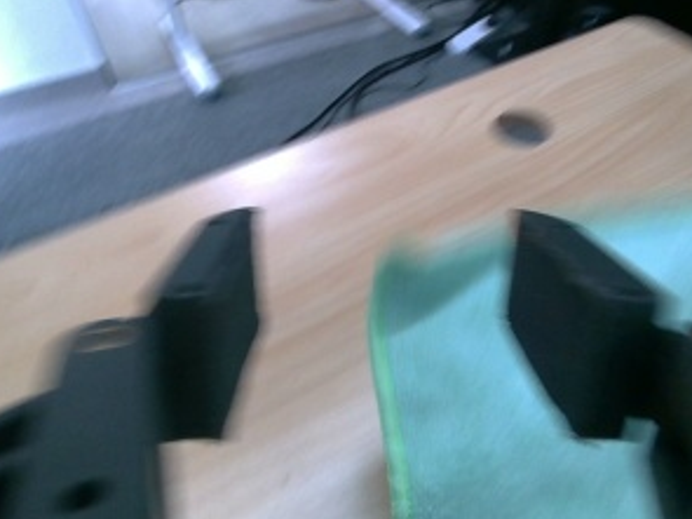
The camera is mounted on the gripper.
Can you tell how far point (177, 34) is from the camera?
170.8 cm
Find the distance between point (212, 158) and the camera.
144.3 cm
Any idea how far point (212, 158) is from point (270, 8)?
76.4 cm
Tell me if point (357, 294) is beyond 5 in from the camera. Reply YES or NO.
YES
